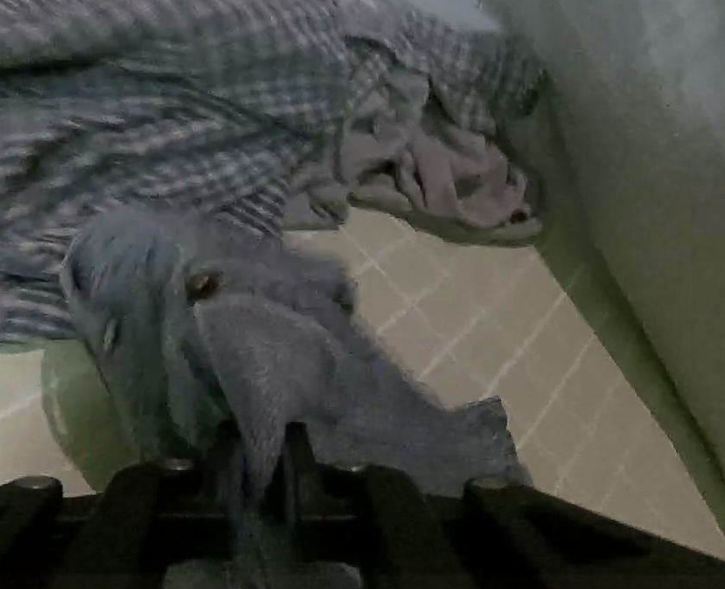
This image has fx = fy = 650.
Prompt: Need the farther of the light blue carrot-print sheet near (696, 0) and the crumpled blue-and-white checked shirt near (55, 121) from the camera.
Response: The light blue carrot-print sheet

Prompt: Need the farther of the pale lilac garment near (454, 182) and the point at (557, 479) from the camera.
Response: The pale lilac garment near (454, 182)

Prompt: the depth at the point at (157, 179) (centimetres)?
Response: 34.6 cm

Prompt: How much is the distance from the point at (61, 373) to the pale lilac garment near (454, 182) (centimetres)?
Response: 31.8 cm

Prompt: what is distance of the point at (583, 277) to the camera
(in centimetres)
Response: 54.5 cm

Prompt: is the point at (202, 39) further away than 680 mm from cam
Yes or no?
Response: No

